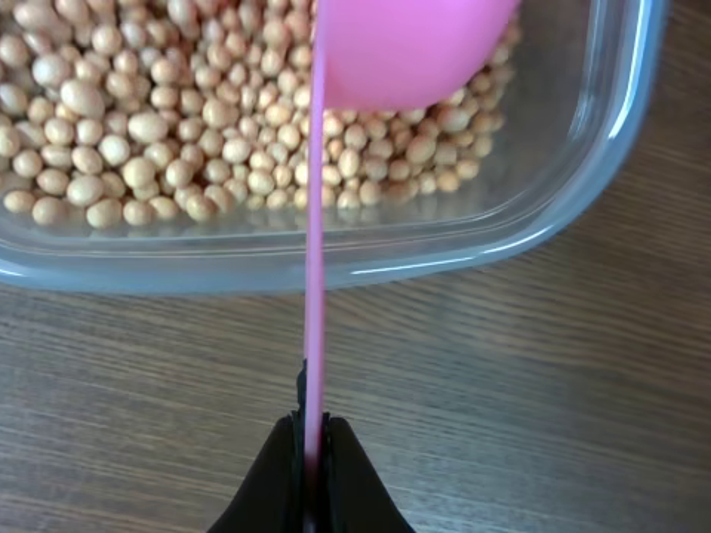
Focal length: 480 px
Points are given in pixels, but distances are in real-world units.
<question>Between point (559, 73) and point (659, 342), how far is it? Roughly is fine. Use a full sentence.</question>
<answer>A straight line from point (659, 342) to point (559, 73) would be 117mm long.</answer>
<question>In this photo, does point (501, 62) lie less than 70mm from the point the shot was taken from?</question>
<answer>nope</answer>
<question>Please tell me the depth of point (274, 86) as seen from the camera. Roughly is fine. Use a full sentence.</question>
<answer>Along the camera's viewing axis, point (274, 86) is 157mm out.</answer>
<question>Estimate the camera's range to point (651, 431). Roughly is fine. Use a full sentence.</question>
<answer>Point (651, 431) sits 213mm from the camera.</answer>
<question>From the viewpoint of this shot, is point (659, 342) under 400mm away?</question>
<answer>yep</answer>
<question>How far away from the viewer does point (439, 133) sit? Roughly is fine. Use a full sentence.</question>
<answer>Relative to the camera, point (439, 133) sits at a depth of 173mm.</answer>
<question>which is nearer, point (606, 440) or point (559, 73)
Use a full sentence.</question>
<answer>Between point (606, 440) and point (559, 73), the one more in the foreground is point (559, 73).</answer>
